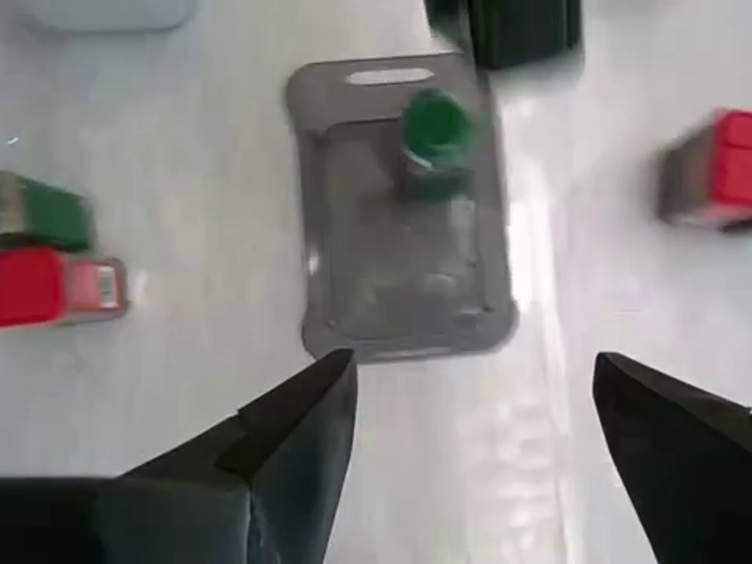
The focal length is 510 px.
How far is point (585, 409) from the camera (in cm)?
40.3
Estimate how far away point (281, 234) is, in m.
0.405
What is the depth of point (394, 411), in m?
0.399
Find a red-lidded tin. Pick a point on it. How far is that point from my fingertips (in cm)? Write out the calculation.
Where the fingertips would meet: at (476, 372), depth: about 10.9 cm
Red-lidded tin: at (27, 287), depth: about 31.6 cm
Forward = object depth - fingertip depth = 31.6 - 10.9 = 20.7 cm
Right of the fingertips: about -26.1 cm
Down from the fingertips: about -1.7 cm
Distance = sqrt(forward^2 + right^2 + down^2) = sqrt(20.7^2 + (-26.1)^2 + (-1.7)^2) = 33.4 cm
